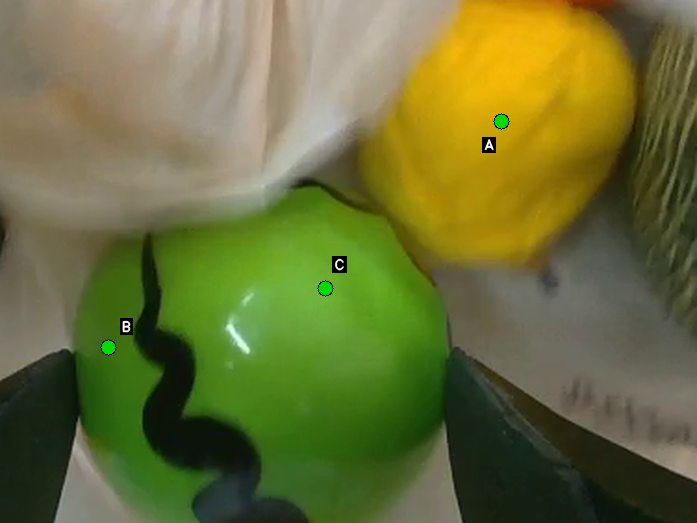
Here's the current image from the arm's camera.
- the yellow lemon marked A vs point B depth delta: 27 mm
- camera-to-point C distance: 128 mm
